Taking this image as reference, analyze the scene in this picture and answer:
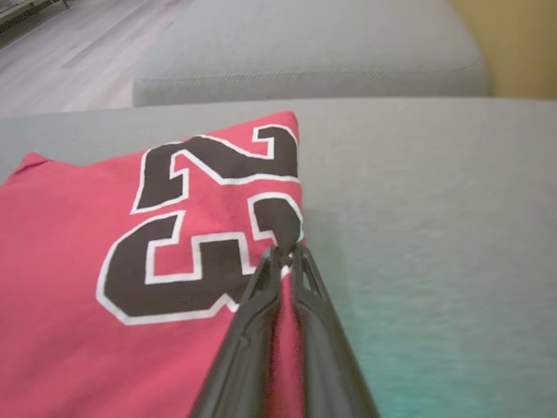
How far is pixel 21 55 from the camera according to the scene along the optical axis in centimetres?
169.1

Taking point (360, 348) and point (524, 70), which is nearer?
point (360, 348)

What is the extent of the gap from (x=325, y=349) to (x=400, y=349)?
0.074 metres

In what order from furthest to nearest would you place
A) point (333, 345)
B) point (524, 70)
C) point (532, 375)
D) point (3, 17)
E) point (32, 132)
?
1. point (3, 17)
2. point (524, 70)
3. point (32, 132)
4. point (532, 375)
5. point (333, 345)

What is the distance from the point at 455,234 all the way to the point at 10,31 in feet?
10.340

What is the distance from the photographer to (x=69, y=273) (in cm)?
11.4

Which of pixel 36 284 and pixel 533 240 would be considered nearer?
pixel 36 284

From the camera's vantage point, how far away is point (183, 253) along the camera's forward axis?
0.334ft

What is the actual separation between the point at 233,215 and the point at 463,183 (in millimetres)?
152

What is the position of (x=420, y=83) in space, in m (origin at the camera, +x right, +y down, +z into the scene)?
(0.189, -0.167, 0.386)

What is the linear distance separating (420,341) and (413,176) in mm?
107

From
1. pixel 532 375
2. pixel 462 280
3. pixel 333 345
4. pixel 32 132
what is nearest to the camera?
pixel 333 345

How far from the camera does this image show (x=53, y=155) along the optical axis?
0.245 metres

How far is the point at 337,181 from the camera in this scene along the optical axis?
0.187 m

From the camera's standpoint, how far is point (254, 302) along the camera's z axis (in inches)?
2.97

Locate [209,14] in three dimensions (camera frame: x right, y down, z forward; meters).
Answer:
(-0.121, -0.340, 0.522)

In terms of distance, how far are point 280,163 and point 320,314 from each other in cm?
6.6

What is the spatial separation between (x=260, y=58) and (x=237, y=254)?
1.279ft

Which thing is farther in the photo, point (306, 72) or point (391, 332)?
point (306, 72)

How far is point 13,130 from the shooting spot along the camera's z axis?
0.297 meters

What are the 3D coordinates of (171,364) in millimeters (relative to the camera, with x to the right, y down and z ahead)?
(-37, 53, 94)

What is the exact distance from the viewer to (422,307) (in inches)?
4.98

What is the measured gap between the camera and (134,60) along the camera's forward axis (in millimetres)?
1397
